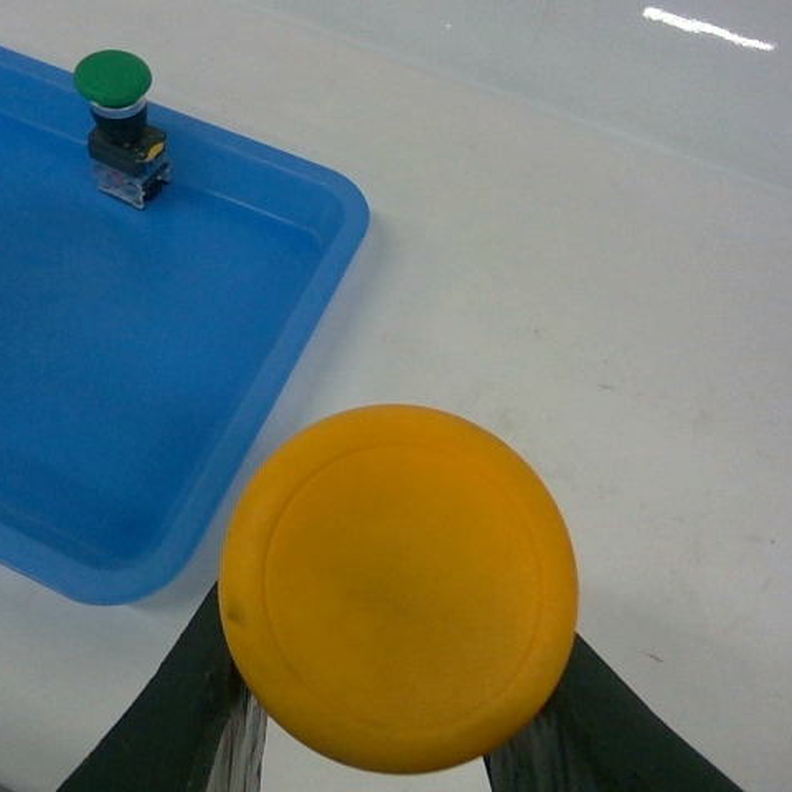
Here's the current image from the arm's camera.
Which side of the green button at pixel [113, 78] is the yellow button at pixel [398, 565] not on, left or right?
left
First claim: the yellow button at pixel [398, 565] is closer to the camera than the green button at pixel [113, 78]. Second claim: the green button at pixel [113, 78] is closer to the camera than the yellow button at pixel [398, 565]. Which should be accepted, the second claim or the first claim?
the first claim
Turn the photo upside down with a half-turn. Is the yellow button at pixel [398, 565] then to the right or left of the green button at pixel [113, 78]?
left
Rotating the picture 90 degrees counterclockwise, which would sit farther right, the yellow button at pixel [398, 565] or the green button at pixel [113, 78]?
the yellow button
